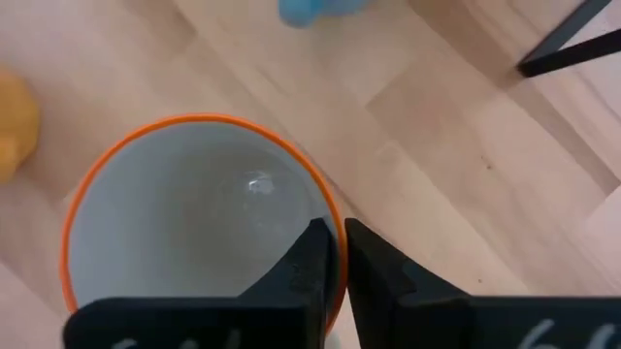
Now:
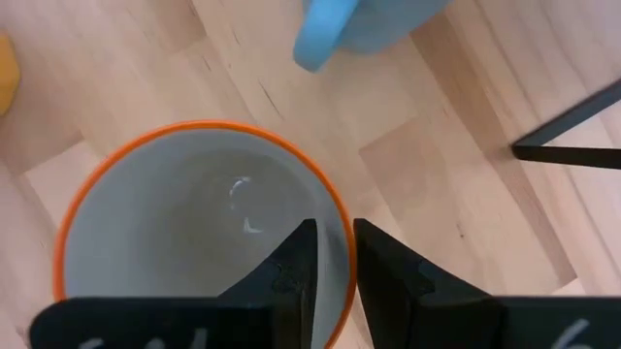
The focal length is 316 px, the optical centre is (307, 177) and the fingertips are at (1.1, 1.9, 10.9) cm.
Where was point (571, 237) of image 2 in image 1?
[603, 143]
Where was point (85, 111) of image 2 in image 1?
[105, 129]
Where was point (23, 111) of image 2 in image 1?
[50, 141]
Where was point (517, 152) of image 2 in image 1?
[525, 70]
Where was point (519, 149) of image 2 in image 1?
[527, 66]
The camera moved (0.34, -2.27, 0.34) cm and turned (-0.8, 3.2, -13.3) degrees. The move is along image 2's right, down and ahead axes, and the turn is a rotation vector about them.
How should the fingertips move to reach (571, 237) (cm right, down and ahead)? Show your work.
Match in image 1: (603, 143)
Lens distortion: small
With the camera's turn undone = (603, 143) rotated by (0.8, -3.2, 13.3) degrees = (572, 204)
Parallax in y = 204 - 237 = -33 px
Pixels from centre = 204 - 177 = 27 px
Depth = (focal length · move down - pixels from centre · move ahead) / parallax = (316 · (-2.27) - 27 · 0.34) / (-33) = (-717.32 - 9.18) / (-33) = -726.5 / (-33) = 22.0 cm
Right of the camera ≈ 18.6 cm
Down from the camera ≈ 4.2 cm
From the fingertips = (right, down, depth) - fingertips = (18.6, 4.2, 22.0) - (1.1, 1.9, 10.9) = (17.5, 2.3, 11.1) cm
Is that point where the fingertips would close? no
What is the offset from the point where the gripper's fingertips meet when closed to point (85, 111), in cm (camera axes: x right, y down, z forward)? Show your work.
Match in image 1: (105, 129)
Lens distortion: small
With the camera's turn undone = (105, 129) rotated by (0.8, -3.2, 13.3) degrees = (97, 73)
Parallax in y = 73 - 111 = -38 px
Pixels from centre = 73 - 177 = -104 px
Depth = (focal length · move down - pixels from centre · move ahead) / parallax = (316 · (-2.27) - (-104) · 0.34) / (-38) = (-717.32 - (-35.36)) / (-38) = -681.96 / (-38) = 17.9 cm
Right of the camera = (x - centre x) · depth / focal length = (85 - 307) · 17.9 / 316 = -12.6 cm
Down from the camera = (y - centre y) · depth / focal length = (111 - 177) · 17.9 / 316 = -3.7 cm
From the fingertips = (right, down, depth) - fingertips = (-12.6, -3.7, 17.9) - (1.1, 1.9, 10.9) = (-13.7, -5.6, 7.0) cm
Is that point where the fingertips would close? no
